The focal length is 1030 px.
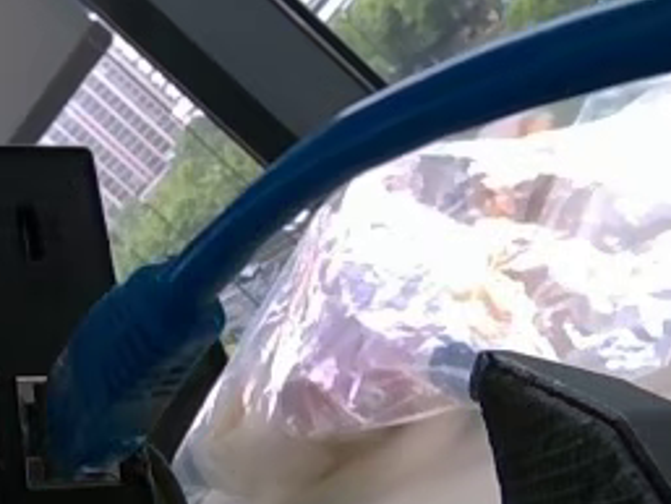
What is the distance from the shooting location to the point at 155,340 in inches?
3.76

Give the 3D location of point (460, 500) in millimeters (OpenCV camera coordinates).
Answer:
(57, 116, 493)

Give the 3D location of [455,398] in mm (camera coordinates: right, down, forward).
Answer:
(59, 75, 541)

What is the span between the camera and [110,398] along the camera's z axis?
0.104 metres

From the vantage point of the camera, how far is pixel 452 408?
549mm

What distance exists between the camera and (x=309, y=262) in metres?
0.672

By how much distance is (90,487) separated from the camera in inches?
4.91

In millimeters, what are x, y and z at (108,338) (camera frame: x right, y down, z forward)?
(-22, 8, 99)

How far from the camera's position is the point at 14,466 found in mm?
123

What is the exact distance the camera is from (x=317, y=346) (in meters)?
0.606

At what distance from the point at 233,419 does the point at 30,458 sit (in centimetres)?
54.4

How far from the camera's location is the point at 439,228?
61.5 centimetres

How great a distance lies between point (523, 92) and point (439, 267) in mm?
516

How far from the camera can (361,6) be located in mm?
1129

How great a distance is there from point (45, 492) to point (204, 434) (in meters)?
0.592
